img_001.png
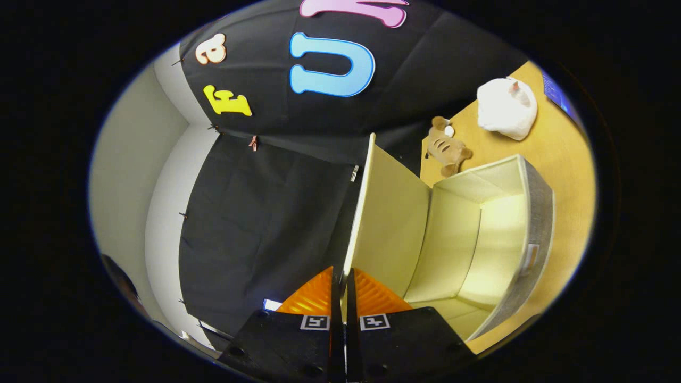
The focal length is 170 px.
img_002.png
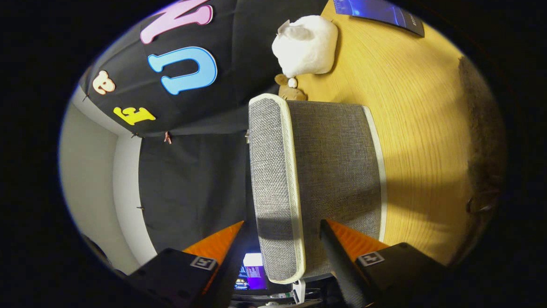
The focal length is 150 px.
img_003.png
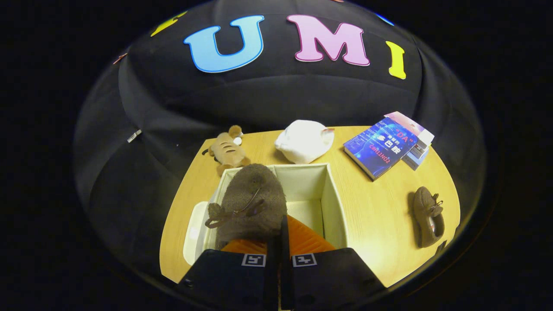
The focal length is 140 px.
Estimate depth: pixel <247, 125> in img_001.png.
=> 94.0 centimetres, roughly.
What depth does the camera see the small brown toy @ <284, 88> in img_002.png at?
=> 56.1 centimetres.
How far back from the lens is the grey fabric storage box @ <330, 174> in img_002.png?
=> The grey fabric storage box @ <330, 174> in img_002.png sits about 16.0 centimetres away.
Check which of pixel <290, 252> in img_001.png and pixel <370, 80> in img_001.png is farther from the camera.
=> pixel <290, 252> in img_001.png
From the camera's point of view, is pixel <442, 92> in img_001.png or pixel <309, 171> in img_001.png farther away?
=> Pixel <309, 171> in img_001.png is further.
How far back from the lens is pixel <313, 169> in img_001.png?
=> Roughly 106.1 centimetres.
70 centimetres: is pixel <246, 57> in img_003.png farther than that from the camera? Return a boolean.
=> False
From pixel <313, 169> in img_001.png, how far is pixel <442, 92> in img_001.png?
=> The distance is about 86.1 centimetres.
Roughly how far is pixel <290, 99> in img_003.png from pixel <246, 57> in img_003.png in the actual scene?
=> Roughly 28.2 centimetres.
